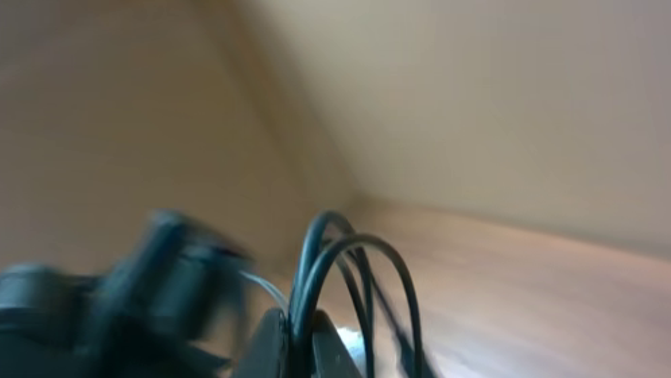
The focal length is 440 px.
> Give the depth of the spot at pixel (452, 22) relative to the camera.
Close to 22.5 inches.
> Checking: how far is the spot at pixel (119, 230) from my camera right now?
Estimated at 30.1 inches.
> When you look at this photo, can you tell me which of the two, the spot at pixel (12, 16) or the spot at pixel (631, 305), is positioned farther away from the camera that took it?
My answer is the spot at pixel (12, 16).
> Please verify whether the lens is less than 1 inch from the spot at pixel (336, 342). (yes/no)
No.
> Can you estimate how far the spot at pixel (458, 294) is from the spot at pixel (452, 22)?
Around 15.2 inches, point to point.
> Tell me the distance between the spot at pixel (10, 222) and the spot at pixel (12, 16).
Roughly 13.1 inches in a straight line.
